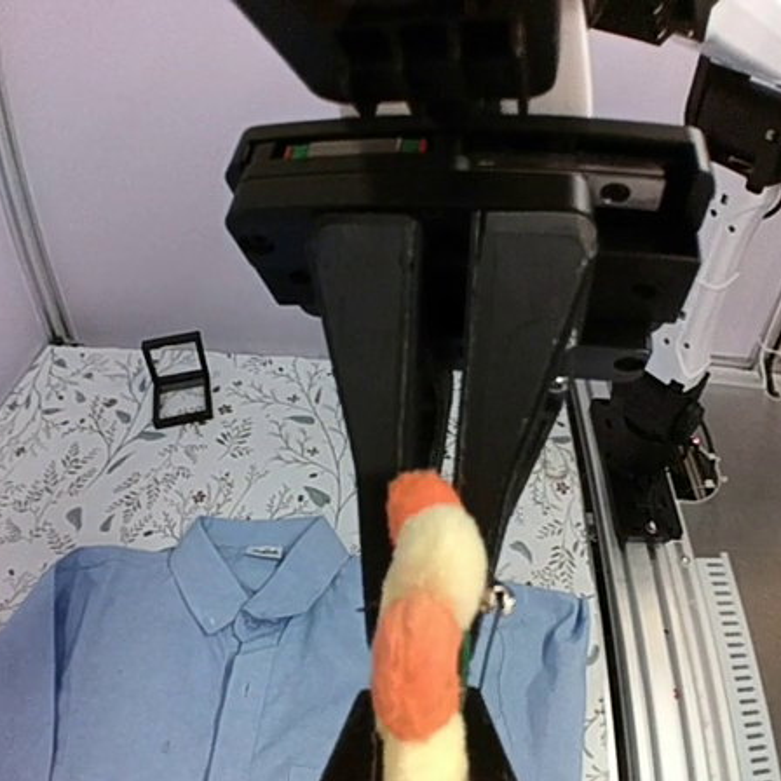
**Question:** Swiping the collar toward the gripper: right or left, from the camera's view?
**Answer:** right

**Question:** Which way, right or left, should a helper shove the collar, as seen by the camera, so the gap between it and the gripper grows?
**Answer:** left

